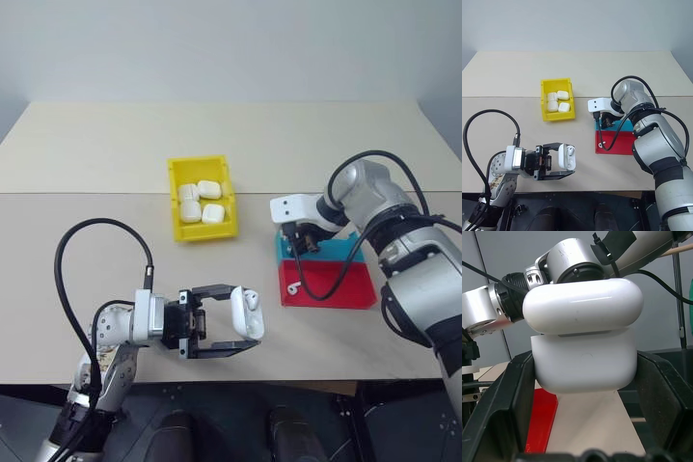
The rounded white case at pixel (583, 334) has a depth from the camera of 3.4 inches.
The estimated depth of point (618, 416) from the camera is 10.4 inches.
The segment joining the rounded white case at pixel (583, 334) and point (571, 378) has a length of 0.8 inches.
